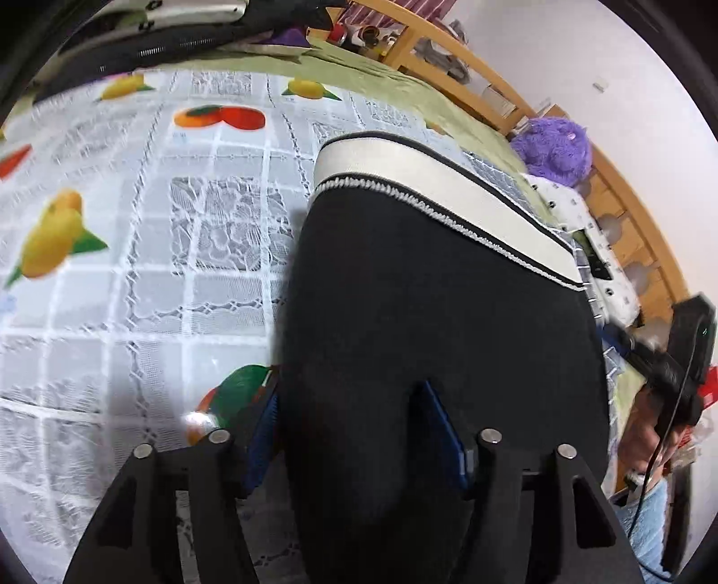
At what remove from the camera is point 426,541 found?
0.07m

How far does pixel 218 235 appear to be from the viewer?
138mm

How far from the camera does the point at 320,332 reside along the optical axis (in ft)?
0.31

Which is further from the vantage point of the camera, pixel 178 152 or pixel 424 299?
pixel 178 152

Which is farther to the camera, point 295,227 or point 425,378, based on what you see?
point 295,227

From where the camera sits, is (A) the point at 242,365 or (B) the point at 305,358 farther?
(A) the point at 242,365

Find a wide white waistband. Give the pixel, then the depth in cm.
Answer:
(440,193), 13.2 cm

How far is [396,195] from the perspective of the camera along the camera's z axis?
0.12 m

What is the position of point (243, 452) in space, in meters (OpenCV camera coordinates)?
(-0.031, 0.039, 0.065)

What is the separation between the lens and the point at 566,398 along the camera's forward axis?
15.2 centimetres

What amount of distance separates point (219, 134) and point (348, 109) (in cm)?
20.4

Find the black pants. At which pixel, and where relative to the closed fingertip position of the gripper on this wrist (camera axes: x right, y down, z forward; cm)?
(431, 315), offset (3.4, -3.3, -1.3)

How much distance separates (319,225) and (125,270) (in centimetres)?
10.3

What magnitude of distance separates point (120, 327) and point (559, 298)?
29.2 cm

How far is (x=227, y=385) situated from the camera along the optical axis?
0.11 metres

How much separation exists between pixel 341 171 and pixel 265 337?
3.41 inches

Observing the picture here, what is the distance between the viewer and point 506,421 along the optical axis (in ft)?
0.40

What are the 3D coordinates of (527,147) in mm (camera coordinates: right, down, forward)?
(779, -742, 898)

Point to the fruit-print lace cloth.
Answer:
(135, 225)

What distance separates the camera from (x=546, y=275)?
0.588ft
